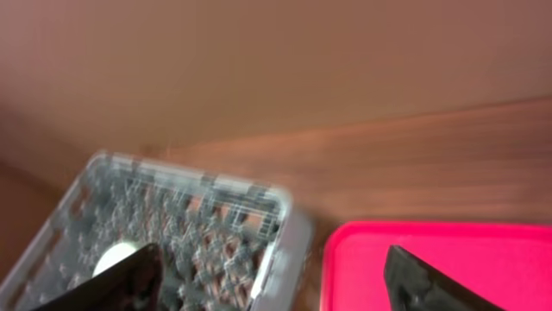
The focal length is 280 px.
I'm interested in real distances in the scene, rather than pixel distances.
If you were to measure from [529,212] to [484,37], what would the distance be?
8.99 inches

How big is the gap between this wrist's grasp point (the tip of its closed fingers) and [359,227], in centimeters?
35.3

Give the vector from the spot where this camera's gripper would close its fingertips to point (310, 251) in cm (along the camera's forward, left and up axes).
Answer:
(33.9, -5.9, -11.6)

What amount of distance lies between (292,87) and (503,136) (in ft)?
1.072

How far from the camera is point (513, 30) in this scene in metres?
0.329

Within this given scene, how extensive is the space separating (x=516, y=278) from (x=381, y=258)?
148 millimetres

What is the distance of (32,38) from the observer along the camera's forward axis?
45.1 centimetres

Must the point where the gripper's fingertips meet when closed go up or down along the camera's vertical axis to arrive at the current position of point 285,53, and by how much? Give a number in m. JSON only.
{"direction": "up", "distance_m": 0.182}

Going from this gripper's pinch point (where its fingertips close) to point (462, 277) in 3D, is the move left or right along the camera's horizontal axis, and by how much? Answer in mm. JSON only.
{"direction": "right", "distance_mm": 235}

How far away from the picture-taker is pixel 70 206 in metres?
0.597

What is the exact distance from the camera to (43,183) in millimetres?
726

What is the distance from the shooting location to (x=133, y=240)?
0.544 meters

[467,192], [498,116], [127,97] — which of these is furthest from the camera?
[127,97]

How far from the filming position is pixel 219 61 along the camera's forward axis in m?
0.435

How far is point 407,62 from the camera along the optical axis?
389 millimetres

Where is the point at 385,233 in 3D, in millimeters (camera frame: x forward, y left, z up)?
(402, -163, -114)

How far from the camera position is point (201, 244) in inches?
19.42

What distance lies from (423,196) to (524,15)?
0.813ft

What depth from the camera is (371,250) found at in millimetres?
399

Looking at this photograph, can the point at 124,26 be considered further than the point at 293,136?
No

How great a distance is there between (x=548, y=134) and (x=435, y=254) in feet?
0.785

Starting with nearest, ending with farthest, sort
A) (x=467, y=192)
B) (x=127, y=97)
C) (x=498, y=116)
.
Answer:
(x=467, y=192)
(x=498, y=116)
(x=127, y=97)

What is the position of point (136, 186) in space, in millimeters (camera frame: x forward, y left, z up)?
(597, 293, -67)

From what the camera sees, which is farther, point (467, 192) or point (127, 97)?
point (127, 97)

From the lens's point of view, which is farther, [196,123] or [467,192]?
[196,123]

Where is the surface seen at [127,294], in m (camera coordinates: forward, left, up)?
(0.072, 0.038, -0.036)

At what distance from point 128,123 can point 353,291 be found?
1.872 feet
